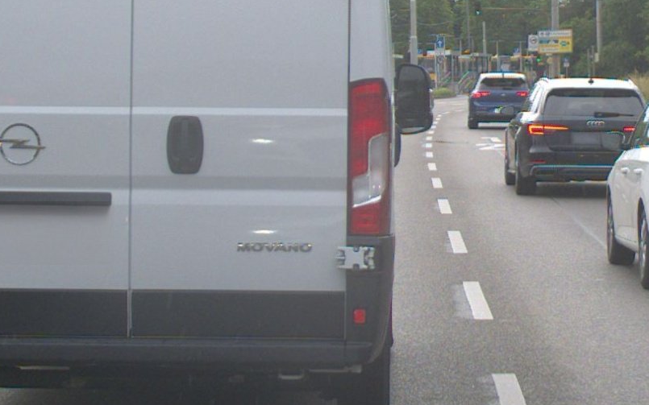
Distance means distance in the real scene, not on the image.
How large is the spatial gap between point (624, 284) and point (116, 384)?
10.6 meters

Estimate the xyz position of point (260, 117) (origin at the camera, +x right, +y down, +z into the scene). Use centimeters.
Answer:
(-23, -30, 990)

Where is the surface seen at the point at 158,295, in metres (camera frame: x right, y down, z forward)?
(-0.60, 0.33, 9.97)

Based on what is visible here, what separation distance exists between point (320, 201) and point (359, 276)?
0.99 feet

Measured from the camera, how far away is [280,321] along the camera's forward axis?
9921 mm

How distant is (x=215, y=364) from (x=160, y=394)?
0.74 ft

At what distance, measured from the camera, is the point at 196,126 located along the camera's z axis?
993cm

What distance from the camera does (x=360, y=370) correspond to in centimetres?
995

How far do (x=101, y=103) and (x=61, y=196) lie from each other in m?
0.36

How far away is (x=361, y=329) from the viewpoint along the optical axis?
9.89 m

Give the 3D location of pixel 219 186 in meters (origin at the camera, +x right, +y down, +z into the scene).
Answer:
(-0.38, -0.06, 9.92)

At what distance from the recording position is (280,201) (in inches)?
392

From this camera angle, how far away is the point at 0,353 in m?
9.89

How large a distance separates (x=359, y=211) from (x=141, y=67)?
0.94m

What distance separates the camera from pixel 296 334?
9.91 metres

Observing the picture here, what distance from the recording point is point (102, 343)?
988cm

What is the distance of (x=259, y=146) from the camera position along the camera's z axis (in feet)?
32.5

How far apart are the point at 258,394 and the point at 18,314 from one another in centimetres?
91
